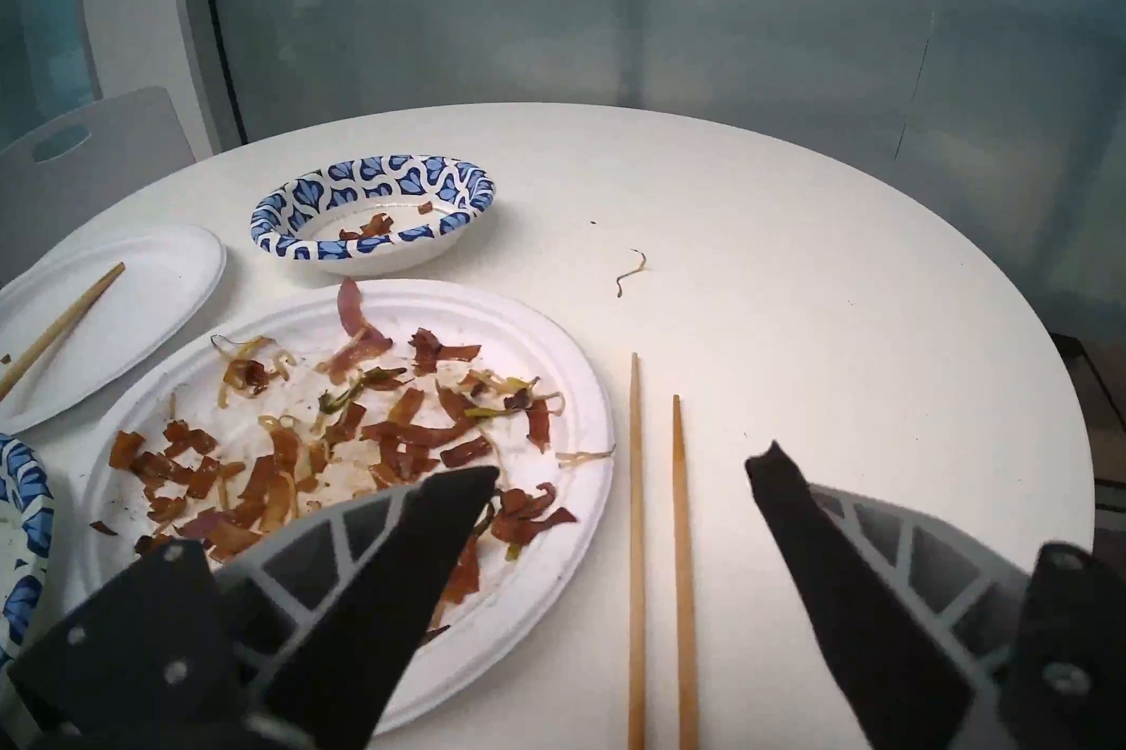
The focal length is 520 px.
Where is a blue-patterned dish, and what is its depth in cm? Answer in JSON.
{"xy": [299, 222], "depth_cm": 39.2}
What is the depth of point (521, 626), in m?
0.159
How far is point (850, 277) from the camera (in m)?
0.385
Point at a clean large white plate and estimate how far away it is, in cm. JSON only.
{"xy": [176, 263], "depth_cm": 37.1}
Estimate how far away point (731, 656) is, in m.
0.172
